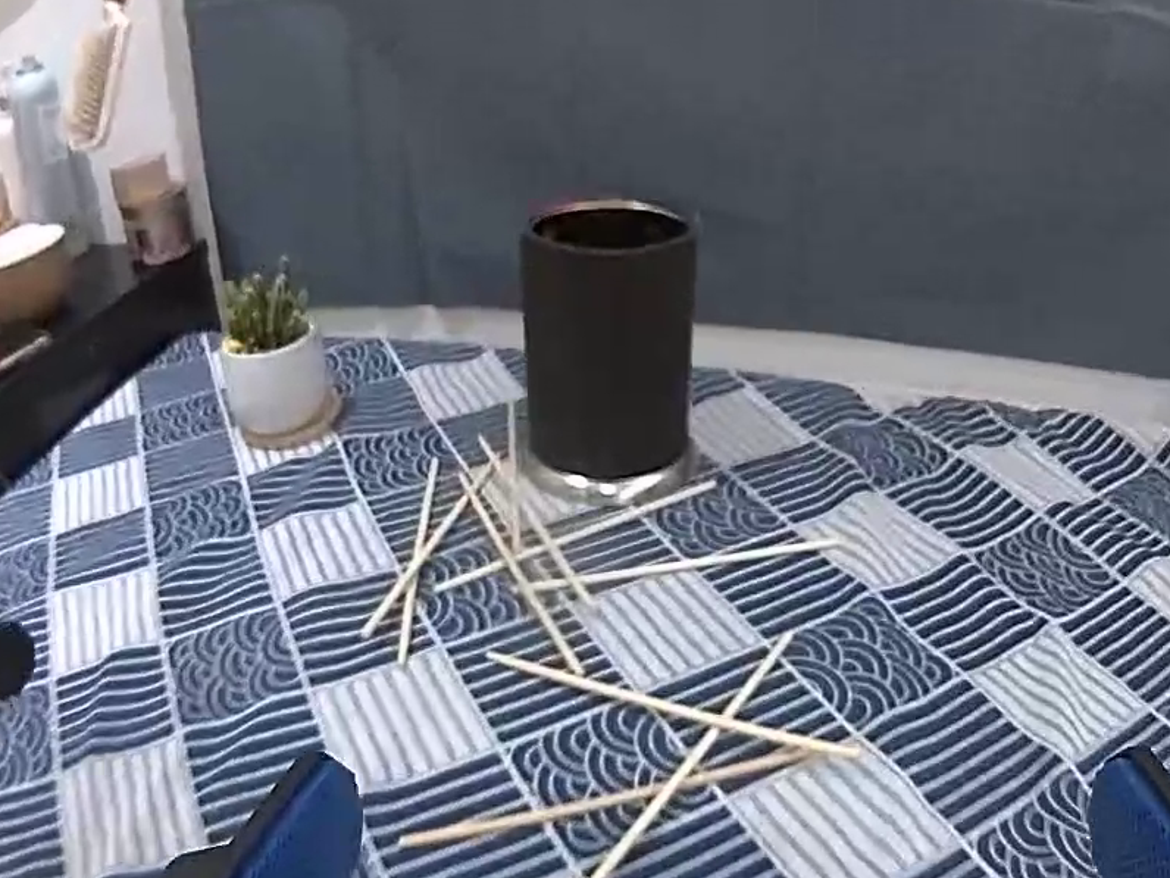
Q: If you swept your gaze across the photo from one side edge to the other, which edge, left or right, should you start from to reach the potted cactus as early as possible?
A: Left
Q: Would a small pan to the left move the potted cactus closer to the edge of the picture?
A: No
